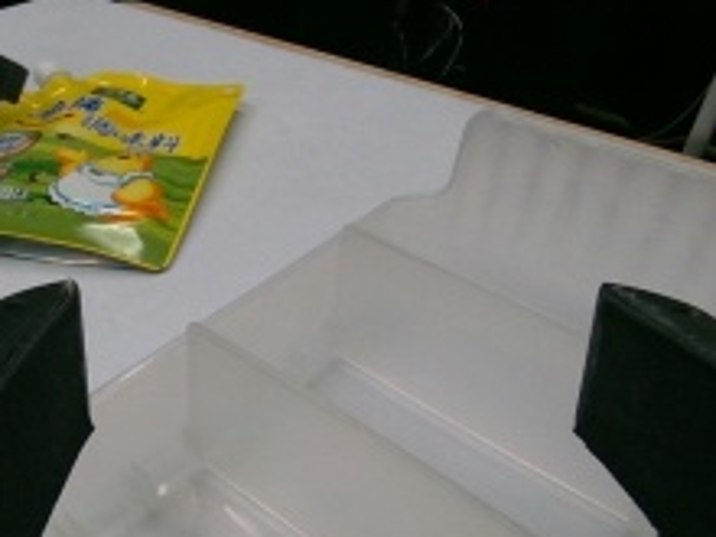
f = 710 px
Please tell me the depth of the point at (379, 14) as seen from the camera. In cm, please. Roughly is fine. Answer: 160 cm
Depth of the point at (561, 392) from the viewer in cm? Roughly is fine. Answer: 22 cm
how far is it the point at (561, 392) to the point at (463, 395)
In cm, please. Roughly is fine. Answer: 4 cm
